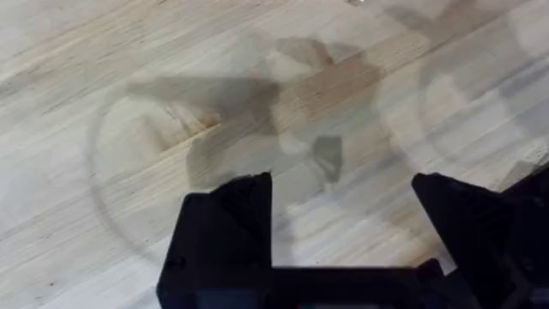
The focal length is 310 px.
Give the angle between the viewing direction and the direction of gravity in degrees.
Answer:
approx. 15°
